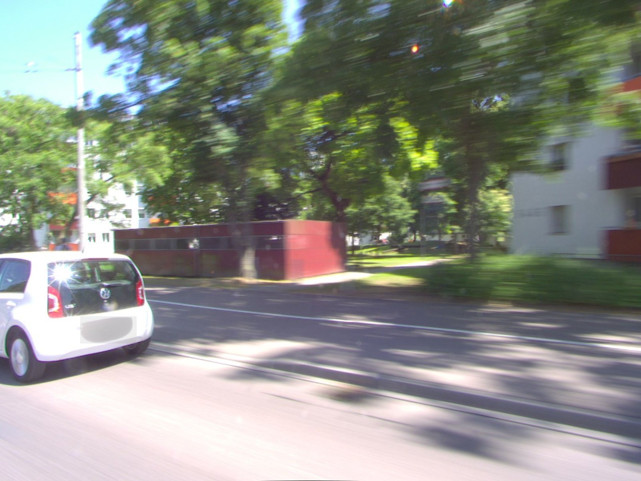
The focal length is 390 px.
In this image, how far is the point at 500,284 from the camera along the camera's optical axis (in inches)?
323

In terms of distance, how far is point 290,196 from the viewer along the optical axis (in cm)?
2856

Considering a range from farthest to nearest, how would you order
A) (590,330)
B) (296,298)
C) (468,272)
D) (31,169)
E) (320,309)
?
(31,169)
(296,298)
(468,272)
(320,309)
(590,330)

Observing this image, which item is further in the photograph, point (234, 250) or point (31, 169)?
point (31, 169)

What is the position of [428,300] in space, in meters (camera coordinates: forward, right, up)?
(9.00, 2.44, -1.30)

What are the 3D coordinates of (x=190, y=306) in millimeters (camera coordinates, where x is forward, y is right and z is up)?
(9125, -3059, -1482)

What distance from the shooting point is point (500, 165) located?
11934 millimetres

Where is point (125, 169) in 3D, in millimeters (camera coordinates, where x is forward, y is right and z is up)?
(20102, -10073, 3545)

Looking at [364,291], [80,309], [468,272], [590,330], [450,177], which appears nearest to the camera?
[80,309]

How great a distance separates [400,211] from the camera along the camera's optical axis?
36.8 meters

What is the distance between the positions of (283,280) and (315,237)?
2.56m

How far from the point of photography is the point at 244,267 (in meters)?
13.6

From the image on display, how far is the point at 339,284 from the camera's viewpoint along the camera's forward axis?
12.9 m

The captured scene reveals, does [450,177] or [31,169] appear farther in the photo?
[450,177]

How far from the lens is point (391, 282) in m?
13.2

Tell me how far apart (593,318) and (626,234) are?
10.7m

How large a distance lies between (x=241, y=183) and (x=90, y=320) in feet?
32.7

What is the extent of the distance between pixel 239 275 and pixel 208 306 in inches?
278

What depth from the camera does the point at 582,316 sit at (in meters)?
7.09

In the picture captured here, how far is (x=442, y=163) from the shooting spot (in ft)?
127

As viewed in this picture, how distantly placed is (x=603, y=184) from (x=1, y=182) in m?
25.2

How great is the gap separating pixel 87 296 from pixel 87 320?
257 mm

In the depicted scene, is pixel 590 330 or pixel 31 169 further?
pixel 31 169
